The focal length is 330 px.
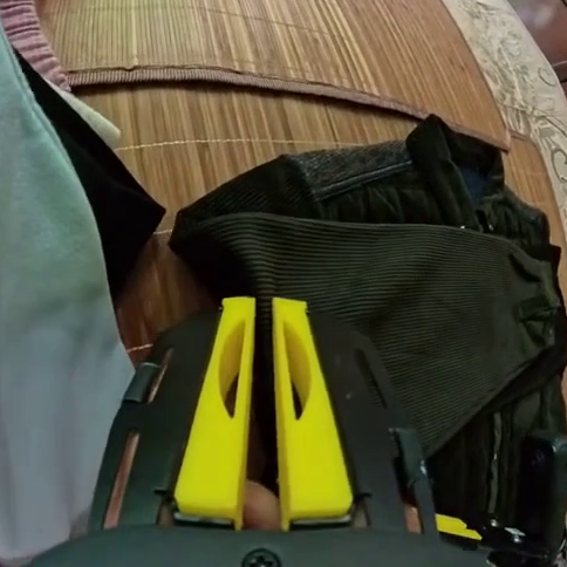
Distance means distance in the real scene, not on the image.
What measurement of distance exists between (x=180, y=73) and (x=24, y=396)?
0.688 feet

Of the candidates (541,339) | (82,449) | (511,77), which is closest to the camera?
(82,449)

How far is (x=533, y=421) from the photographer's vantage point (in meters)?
0.344

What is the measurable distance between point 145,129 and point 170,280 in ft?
0.314

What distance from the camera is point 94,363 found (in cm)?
11.7

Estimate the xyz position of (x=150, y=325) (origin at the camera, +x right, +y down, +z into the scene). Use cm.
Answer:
(-7.4, 2.2, 17.2)

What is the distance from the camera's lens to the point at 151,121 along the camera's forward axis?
183 mm

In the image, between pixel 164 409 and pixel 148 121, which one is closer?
pixel 164 409

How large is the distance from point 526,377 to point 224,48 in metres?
0.446

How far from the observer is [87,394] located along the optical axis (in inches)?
4.48

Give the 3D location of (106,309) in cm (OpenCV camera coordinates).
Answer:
(-7.0, 1.0, 11.8)

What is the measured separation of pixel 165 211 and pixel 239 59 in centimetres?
14.0

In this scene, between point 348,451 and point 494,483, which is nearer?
point 348,451

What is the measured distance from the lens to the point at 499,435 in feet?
0.954

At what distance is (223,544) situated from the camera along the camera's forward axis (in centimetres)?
4.5

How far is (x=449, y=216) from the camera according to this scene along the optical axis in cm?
28.0

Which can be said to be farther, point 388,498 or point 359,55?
point 359,55

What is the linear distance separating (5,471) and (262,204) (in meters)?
0.177

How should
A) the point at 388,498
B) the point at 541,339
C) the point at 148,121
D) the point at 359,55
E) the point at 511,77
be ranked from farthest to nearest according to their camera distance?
the point at 511,77, the point at 541,339, the point at 359,55, the point at 148,121, the point at 388,498

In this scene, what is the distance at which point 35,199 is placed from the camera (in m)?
0.082

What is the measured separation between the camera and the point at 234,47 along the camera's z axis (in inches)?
8.40

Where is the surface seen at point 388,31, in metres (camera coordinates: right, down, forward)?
(0.127, -0.298, 0.317)

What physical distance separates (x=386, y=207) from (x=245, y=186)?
0.116m
